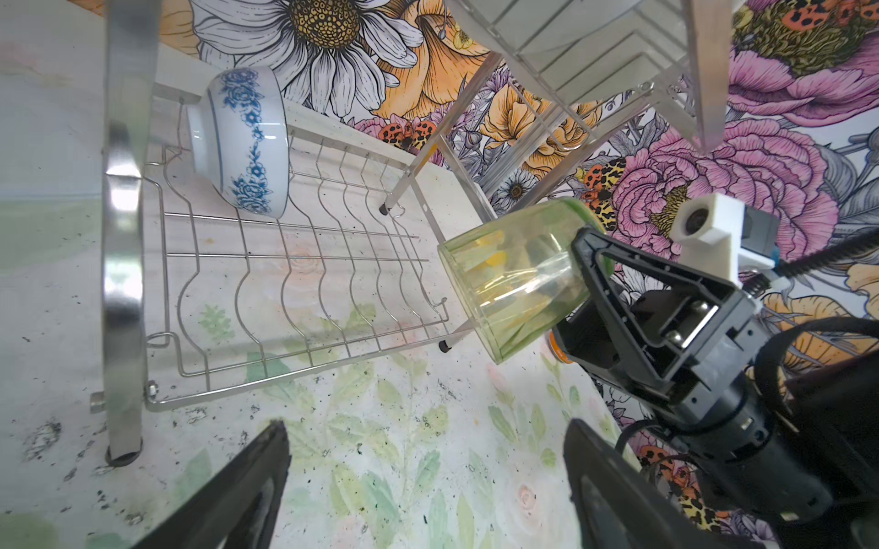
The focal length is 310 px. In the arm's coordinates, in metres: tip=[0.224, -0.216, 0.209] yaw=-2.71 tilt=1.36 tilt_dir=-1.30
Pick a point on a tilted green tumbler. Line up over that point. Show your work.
Tilted green tumbler: pixel (508, 280)
Going straight down, the gripper lands at: (239, 547)
Gap right in the image ≈ 0.057 m
Gap up in the image ≈ 0.095 m
Image right, in the arm's axes = (cos(yaw), sin(yaw)) = (cos(-2.71), sin(-2.71)) = (-0.908, -0.418)
Image up, in the arm's axes = (-sin(yaw), cos(yaw)) = (0.418, -0.908)
Move = gap right * image right + gap up * image up = 0.057 * (-0.908, -0.418) + 0.095 * (0.418, -0.908) = (-0.012, -0.110) m
Target = tip + move = (0.224, -0.216) + (-0.012, -0.110) = (0.212, -0.326) m
Length of the move = sqrt((-0.012)^2 + (-0.110)^2) = 0.111 m
Lined up already (within 0.02 m)? 0.111 >= 0.02, so no
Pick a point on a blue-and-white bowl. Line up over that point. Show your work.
Blue-and-white bowl: pixel (247, 142)
Going straight down, the gripper lands at: (239, 547)
Gap right in the image ≈ -0.109 m (as if seen from straight overhead; perspective puts the point's pixel right of the landing spot)
Gap up in the image ≈ 0.184 m
Image right, in the arm's axes = (cos(yaw), sin(yaw)) = (cos(-2.71), sin(-2.71)) = (-0.908, -0.418)
Image up, in the arm's axes = (-sin(yaw), cos(yaw)) = (0.418, -0.908)
Move = gap right * image right + gap up * image up = -0.109 * (-0.908, -0.418) + 0.184 * (0.418, -0.908) = (0.176, -0.122) m
Target = tip + move = (0.224, -0.216) + (0.176, -0.122) = (0.400, -0.338) m
Length of the move = sqrt(0.176^2 + (-0.122)^2) = 0.214 m
Lined up already (within 0.02 m)? 0.214 >= 0.02, so no
